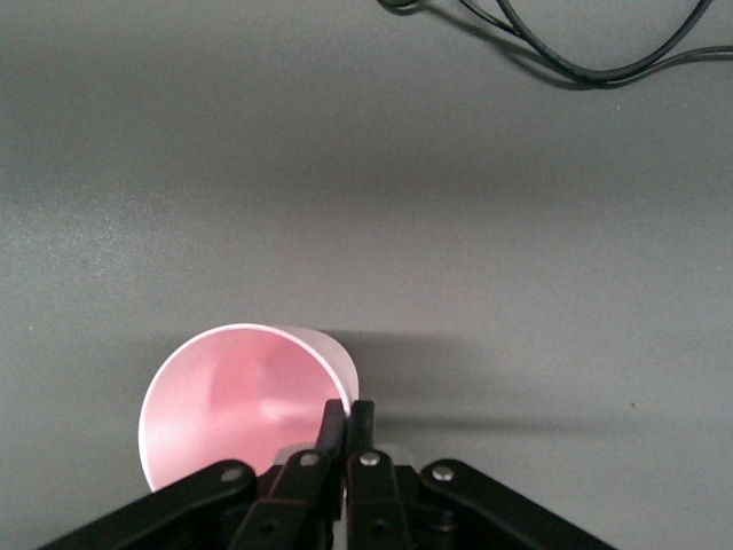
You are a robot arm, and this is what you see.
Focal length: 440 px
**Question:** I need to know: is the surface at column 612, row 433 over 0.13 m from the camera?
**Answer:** Yes

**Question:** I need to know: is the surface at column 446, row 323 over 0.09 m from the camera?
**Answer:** Yes

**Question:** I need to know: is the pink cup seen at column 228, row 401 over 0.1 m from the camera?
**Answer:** Yes

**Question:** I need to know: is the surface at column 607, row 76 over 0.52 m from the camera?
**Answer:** No

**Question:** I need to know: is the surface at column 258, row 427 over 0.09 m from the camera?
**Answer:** Yes

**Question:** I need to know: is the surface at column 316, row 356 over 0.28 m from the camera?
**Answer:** No

